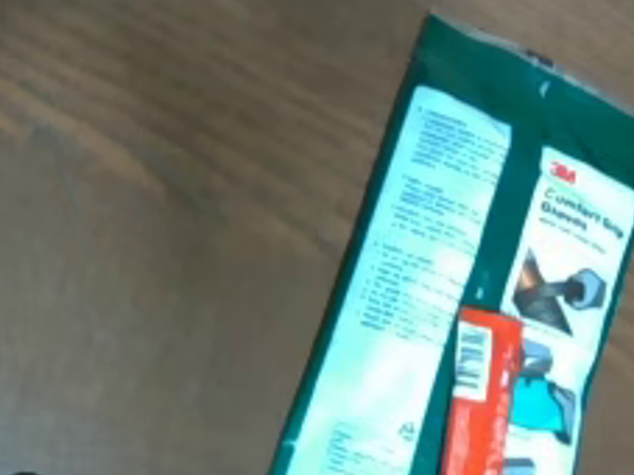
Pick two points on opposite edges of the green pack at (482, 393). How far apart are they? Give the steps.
Actual span ≈ 12.8 cm
Endpoints: (318, 340), (578, 424)
Span in the image = √((578 - 318)² + (424 - 340)²) = 273 px
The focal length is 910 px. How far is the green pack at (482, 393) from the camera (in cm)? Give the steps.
Depth = focal length × actual span / span in the image = 910 × 12.8 / 273 = 42.7 cm
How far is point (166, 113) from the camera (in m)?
0.392
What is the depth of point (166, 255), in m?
0.381
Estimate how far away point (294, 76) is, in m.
0.416
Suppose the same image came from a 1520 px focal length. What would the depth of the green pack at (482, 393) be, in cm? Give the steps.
Depth = focal length × actual span / span in the image = 1520 × 12.8 / 273 = 71.3 cm
